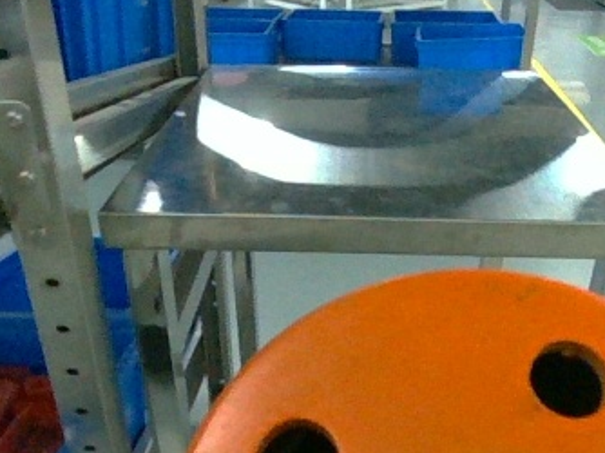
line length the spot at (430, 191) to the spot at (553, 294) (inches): 26.3
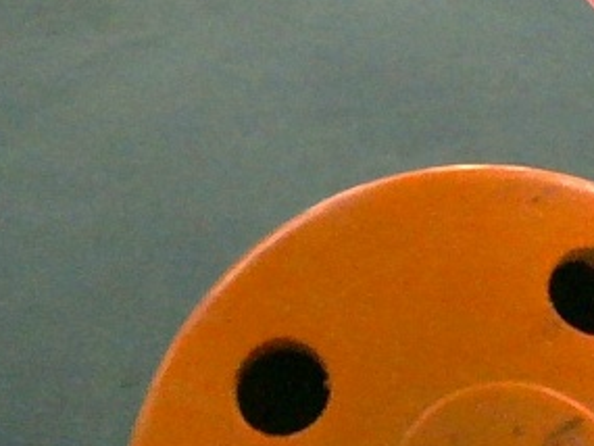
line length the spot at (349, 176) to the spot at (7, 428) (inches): 12.1
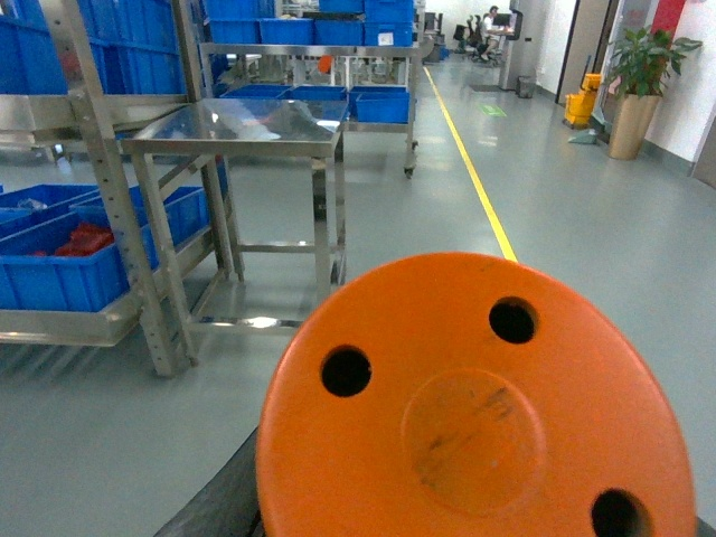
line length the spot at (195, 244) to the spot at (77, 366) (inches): 23.4
